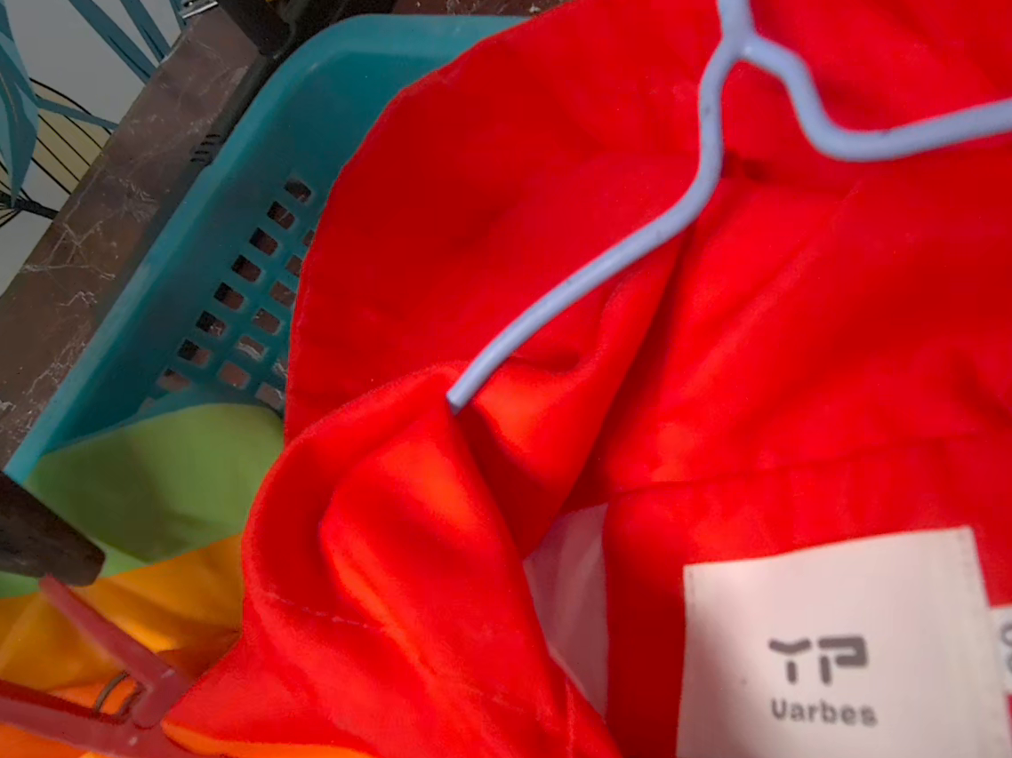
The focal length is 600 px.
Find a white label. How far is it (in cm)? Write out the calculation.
Location: (842, 658)
Edges: (682, 685), (998, 658)
Size in pixels = sqrt((998 - 682)^2 + (685 - 658)^2) = 317 px
Physical size ≈ 5.1 cm
Distance = focal length * physical size / size in pixels = 600 * 5.1 / 317 = 9.7 cm
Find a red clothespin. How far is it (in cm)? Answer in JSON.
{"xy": [124, 736], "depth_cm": 12.7}
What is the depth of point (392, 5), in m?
0.40
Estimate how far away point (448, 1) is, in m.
0.38
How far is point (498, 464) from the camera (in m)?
0.11
